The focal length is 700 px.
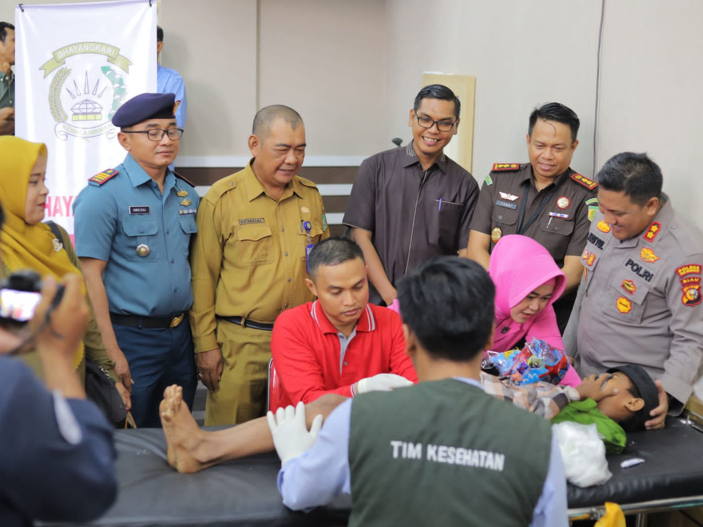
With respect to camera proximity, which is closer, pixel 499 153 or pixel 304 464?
pixel 304 464

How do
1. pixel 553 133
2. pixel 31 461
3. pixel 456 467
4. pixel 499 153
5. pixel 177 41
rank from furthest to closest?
1. pixel 177 41
2. pixel 499 153
3. pixel 553 133
4. pixel 456 467
5. pixel 31 461

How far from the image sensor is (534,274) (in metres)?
2.54

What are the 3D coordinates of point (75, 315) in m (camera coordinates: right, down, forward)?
(-0.42, 0.08, 1.07)

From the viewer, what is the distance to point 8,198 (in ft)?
7.11

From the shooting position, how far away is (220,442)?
2.20 meters

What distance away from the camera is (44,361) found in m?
1.04

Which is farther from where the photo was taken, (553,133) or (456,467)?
(553,133)

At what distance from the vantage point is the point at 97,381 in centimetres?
242

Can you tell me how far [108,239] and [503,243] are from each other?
5.09 feet

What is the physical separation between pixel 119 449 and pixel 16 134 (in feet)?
10.4

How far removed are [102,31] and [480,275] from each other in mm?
4002

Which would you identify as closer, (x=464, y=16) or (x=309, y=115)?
(x=464, y=16)

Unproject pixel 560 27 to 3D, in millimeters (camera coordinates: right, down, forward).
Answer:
(1062, -1202, 3546)

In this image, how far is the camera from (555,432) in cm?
213

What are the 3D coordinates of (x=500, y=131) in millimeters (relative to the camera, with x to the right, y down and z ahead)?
(897, -794, 4200)

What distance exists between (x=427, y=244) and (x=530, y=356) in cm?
99

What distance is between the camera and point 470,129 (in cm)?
464

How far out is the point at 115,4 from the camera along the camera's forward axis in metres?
4.62

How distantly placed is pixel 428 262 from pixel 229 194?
1.59 meters

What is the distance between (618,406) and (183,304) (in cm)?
170

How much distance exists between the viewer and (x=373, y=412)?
1.38 m

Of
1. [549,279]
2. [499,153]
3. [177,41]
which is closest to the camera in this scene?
[549,279]
